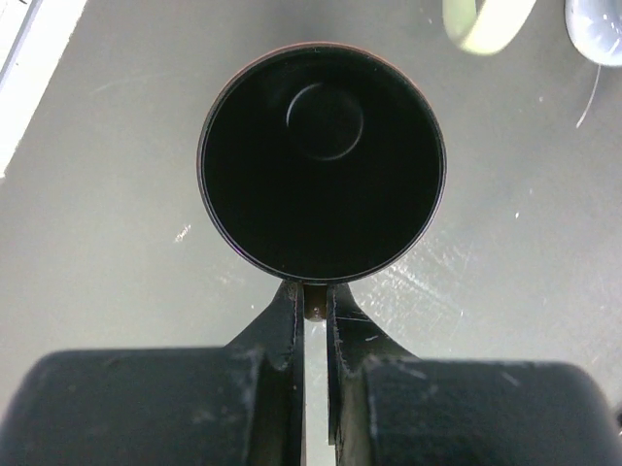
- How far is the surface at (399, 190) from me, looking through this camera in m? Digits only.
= 0.117
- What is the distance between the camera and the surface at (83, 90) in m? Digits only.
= 0.185
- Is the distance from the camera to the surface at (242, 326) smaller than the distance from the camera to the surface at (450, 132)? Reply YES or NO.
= NO
